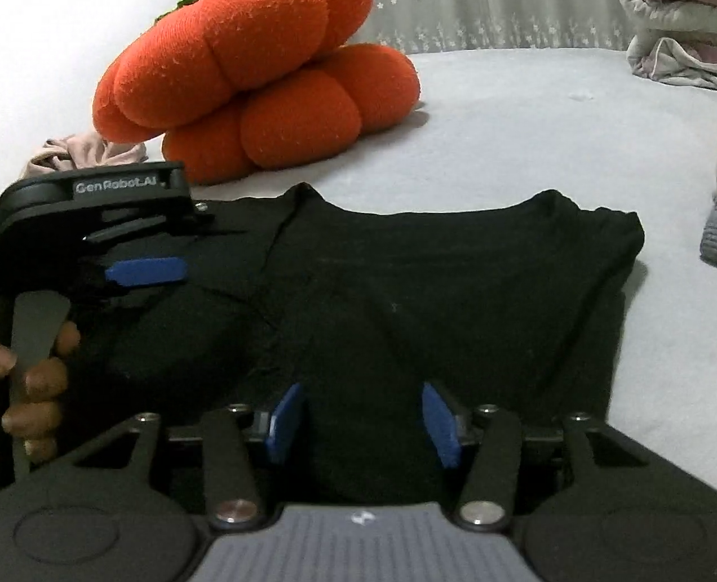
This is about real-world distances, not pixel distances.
how far away is the point at column 574, row 17 from the point at column 321, row 344
Answer:
Around 216 cm.
is the camera less than 10 cm away from the point at column 419, row 315
Answer:
no
Tell me by how much the point at column 574, row 17 is farther from the camera than the point at column 321, row 344.
Answer:
The point at column 574, row 17 is 133 cm farther back.
Okay, the point at column 653, row 409 versus the point at column 260, row 319: which one's closer to the camera?
Answer:
The point at column 653, row 409.
